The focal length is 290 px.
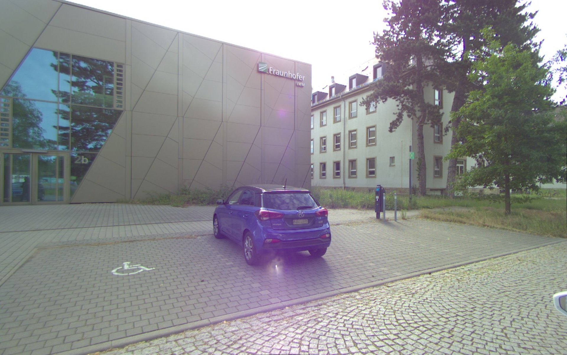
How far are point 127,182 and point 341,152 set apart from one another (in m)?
26.3

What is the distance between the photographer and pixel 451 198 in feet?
64.1

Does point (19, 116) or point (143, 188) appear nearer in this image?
point (143, 188)

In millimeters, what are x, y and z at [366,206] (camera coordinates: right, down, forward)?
(4470, 1412, 15985)

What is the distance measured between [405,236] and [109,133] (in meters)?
15.3

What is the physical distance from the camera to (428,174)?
29653 mm

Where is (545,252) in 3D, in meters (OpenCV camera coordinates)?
(5.88, 1.58, 6.58)

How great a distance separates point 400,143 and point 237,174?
58.9ft

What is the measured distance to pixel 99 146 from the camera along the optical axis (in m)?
15.4

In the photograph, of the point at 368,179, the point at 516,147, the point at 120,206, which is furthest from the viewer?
the point at 368,179

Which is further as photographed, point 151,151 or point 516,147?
point 151,151

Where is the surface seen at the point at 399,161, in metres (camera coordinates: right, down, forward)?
(11.40, -1.76, 29.22)

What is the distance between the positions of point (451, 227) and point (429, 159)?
21785 mm

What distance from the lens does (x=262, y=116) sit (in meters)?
20.3

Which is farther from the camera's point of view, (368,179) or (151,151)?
(368,179)

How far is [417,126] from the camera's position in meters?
24.3

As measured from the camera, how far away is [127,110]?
633 inches

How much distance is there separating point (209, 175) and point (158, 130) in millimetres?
3894

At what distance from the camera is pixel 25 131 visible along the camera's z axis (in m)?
31.9

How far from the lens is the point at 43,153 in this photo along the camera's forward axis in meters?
14.4

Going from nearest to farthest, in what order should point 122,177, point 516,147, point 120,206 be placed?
point 516,147 → point 120,206 → point 122,177

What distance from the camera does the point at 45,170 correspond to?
14.4 meters

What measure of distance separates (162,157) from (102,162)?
9.84 ft
